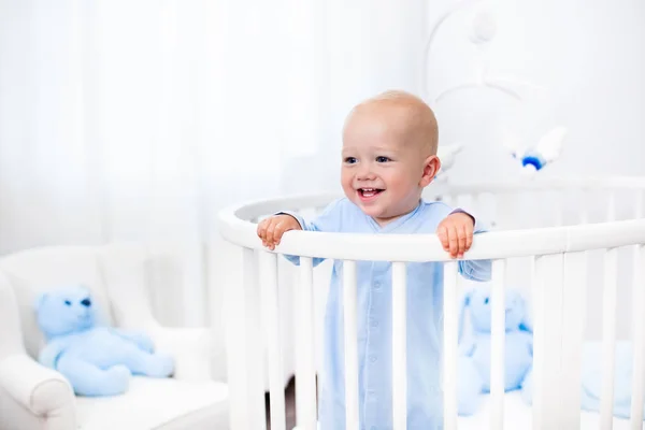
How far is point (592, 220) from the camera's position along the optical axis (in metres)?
2.10

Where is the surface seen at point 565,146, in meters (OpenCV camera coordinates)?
(0.70, -0.20, 2.16)

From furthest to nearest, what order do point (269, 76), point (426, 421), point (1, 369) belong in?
point (269, 76)
point (1, 369)
point (426, 421)

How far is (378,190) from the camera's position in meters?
1.01

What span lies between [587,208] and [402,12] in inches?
32.2

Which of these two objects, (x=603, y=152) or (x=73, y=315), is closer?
(x=73, y=315)

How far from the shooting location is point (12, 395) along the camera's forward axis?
4.49ft

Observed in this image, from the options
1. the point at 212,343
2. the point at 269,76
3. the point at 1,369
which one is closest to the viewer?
the point at 1,369

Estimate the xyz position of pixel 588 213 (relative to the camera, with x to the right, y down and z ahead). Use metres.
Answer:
(0.74, 0.00, 2.08)

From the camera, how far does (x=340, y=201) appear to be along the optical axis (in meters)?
1.11

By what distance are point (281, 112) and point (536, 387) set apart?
125 centimetres

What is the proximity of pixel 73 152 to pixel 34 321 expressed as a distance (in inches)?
15.3

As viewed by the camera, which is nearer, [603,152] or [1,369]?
[1,369]

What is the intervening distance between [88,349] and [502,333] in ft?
3.16

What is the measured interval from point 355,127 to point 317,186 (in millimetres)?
1163

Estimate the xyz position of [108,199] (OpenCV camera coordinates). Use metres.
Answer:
(-0.50, -0.04, 1.77)

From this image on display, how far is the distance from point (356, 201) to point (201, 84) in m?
0.94

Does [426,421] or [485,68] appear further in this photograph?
[485,68]

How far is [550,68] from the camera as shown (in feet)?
7.05

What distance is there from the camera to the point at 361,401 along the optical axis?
1041mm

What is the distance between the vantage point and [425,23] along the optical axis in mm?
2400

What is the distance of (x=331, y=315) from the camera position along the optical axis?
1.07m

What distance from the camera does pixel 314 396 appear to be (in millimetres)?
938
